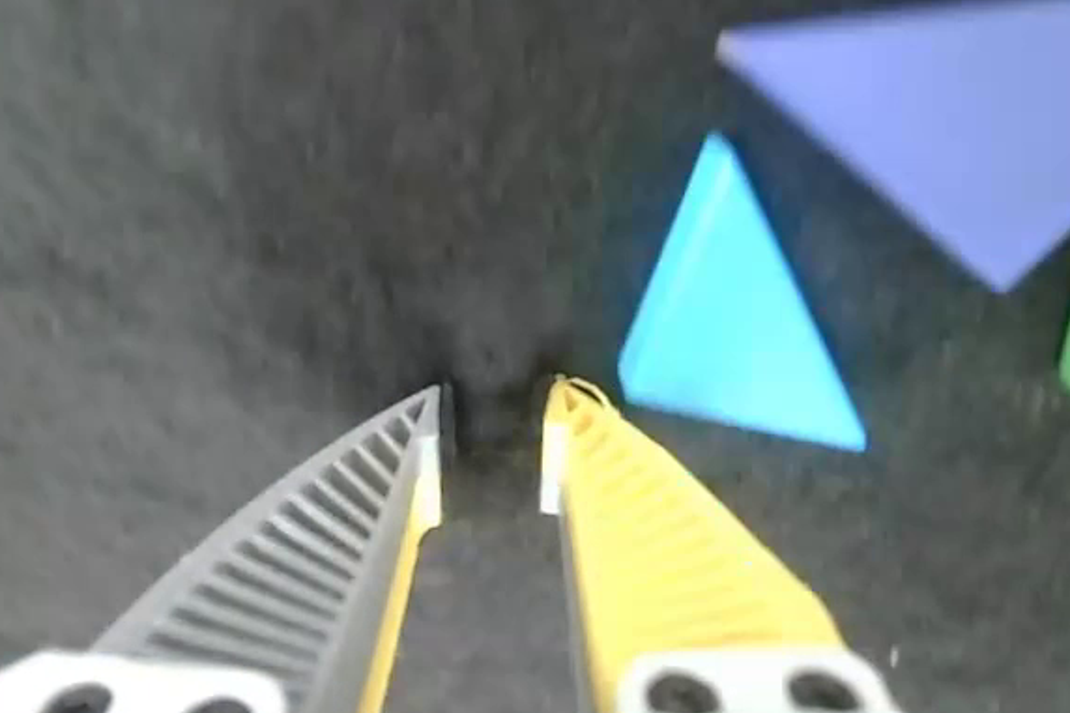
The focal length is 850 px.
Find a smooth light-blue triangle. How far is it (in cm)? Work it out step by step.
Pixel: (728, 313)
Edge pixels: (618, 369), (797, 287)
Apparent size = sqrt((797 - 618)**2 + (369 - 287)**2) = 197 px
Actual size ~ 2.8 cm
Depth = focal length * actual size / apparent size = 850 * 2.8 / 197 = 12.1 cm
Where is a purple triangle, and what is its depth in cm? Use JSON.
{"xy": [960, 122], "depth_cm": 10.6}
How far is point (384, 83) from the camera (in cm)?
11.0
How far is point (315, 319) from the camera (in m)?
0.12
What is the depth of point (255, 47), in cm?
10.8
